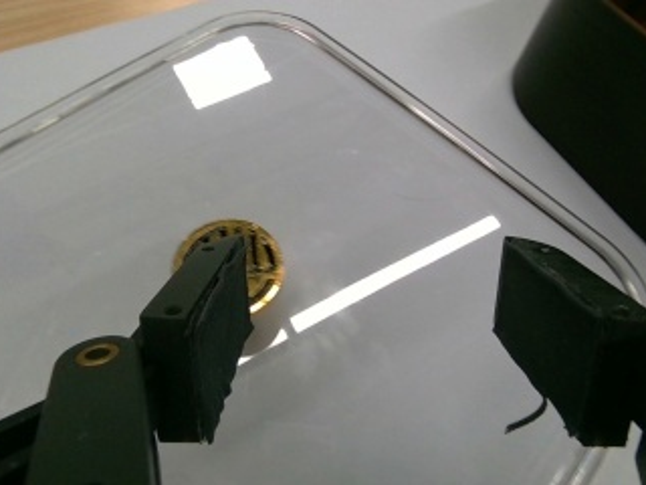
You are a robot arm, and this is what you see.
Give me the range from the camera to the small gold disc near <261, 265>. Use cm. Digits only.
12.1

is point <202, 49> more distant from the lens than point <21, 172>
Yes.

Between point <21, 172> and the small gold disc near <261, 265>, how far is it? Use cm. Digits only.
13.5

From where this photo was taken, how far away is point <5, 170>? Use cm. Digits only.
18.8

